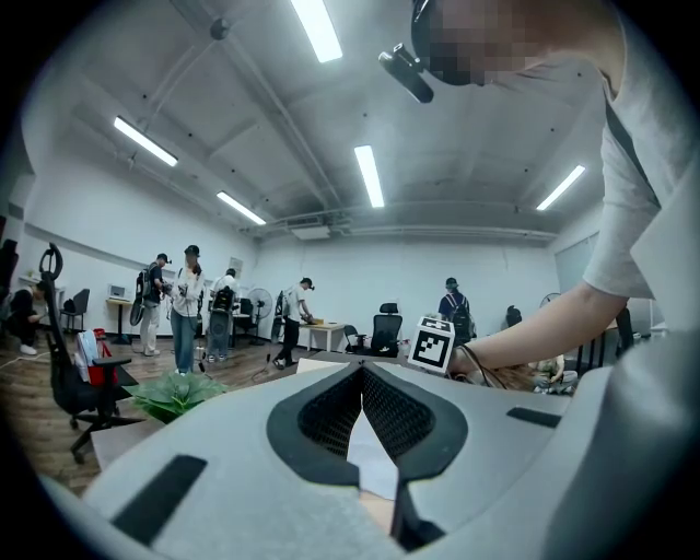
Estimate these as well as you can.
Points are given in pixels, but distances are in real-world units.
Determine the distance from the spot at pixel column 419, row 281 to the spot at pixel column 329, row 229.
2.27 meters.

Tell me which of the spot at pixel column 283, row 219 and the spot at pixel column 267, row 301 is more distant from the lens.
The spot at pixel column 267, row 301.

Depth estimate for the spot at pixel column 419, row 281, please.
3.39 meters.

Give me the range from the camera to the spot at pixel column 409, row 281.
3.44 meters.

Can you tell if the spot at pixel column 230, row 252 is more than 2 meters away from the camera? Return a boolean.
True

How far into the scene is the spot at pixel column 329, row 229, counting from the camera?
3.57 meters.

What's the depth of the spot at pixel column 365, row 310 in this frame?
3.54 meters.

